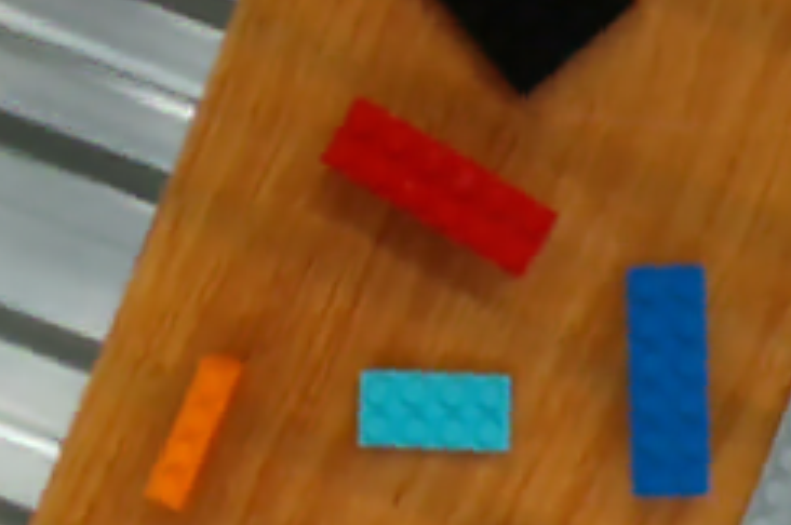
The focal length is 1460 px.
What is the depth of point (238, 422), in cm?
32.3
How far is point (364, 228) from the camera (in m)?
0.319
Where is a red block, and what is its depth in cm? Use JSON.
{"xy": [384, 150], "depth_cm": 30.7}
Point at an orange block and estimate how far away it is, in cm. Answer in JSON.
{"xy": [173, 474], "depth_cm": 31.9}
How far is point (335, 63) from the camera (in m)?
0.315
